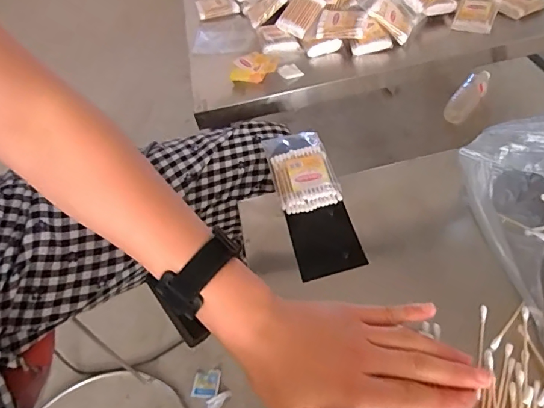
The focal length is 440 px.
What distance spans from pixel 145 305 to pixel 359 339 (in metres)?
0.723

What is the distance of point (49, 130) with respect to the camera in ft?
0.952

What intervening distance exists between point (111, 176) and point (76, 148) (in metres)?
0.028

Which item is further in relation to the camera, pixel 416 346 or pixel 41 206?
pixel 41 206

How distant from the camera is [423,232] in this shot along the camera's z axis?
1.364 feet

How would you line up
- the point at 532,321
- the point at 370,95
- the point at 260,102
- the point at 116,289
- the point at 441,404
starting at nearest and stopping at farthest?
the point at 441,404 < the point at 532,321 < the point at 116,289 < the point at 260,102 < the point at 370,95

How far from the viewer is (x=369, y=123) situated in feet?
4.021

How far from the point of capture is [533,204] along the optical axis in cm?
39.0

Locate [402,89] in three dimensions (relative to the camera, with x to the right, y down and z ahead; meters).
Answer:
(0.411, -0.359, 1.318)

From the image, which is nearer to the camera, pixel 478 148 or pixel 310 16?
pixel 478 148

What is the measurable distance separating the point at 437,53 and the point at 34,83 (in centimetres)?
59.0

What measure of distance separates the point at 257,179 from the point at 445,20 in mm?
432

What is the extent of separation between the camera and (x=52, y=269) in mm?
427

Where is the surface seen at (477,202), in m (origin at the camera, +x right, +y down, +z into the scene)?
(0.191, -0.001, 0.393)

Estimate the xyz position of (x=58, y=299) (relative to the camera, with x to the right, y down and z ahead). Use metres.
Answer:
(-0.197, 0.087, 0.427)

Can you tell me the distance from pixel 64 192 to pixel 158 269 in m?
0.084

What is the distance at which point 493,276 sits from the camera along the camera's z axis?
368 mm

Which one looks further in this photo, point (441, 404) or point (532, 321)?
point (532, 321)

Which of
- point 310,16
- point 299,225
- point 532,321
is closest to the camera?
point 532,321

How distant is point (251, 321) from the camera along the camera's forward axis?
1.029 feet

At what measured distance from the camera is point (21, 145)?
29.7cm

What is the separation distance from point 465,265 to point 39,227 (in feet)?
1.280

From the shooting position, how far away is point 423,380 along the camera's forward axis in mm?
300
